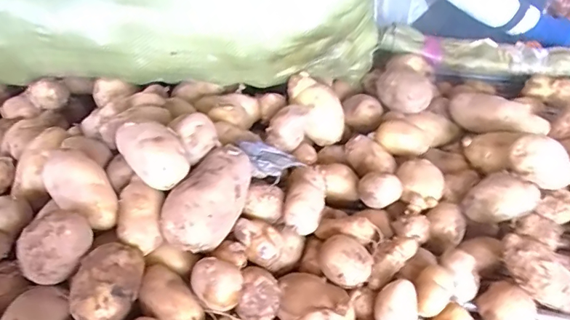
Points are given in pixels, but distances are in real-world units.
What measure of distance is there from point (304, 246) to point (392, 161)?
0.191 m

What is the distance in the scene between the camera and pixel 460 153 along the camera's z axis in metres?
0.699

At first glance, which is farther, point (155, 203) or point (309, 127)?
point (309, 127)

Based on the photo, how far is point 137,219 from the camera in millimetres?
487

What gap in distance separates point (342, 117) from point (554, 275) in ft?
1.149

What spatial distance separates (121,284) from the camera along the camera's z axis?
1.450 ft

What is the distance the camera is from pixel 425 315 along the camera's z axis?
0.509m

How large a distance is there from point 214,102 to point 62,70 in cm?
23.5

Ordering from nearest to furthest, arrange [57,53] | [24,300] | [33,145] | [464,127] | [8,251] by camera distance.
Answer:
1. [24,300]
2. [8,251]
3. [33,145]
4. [57,53]
5. [464,127]

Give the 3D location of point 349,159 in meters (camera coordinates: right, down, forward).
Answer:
(0.095, -0.001, 0.682)

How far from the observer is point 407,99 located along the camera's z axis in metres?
0.703

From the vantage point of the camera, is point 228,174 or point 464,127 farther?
point 464,127

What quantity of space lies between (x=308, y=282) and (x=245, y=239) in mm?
85

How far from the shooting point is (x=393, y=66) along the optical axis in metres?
0.799

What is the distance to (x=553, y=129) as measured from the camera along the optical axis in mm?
711

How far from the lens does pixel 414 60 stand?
0.822 metres

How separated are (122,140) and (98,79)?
282 mm

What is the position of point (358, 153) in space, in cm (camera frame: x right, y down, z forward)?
(10.8, -0.9, 67.9)

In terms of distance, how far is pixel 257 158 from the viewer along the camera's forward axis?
561 mm

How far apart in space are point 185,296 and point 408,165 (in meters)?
0.342

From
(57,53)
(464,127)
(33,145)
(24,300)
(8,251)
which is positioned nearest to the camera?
(24,300)

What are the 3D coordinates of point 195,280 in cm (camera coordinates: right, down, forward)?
(-8.9, 12.1, 46.5)

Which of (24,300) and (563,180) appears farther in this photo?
(563,180)
